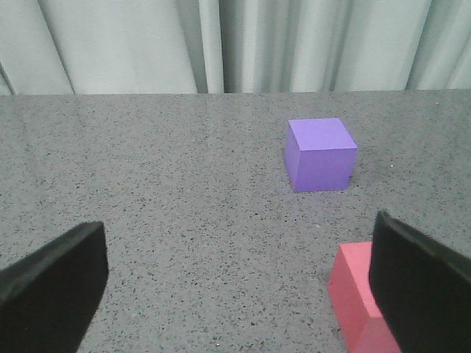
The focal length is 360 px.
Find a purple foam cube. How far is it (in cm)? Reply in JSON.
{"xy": [321, 147], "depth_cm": 37.7}
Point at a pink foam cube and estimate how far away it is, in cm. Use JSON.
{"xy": [365, 330], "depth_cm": 24.3}
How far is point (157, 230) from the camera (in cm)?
36.3
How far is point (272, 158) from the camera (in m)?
0.46
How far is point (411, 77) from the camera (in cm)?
61.5
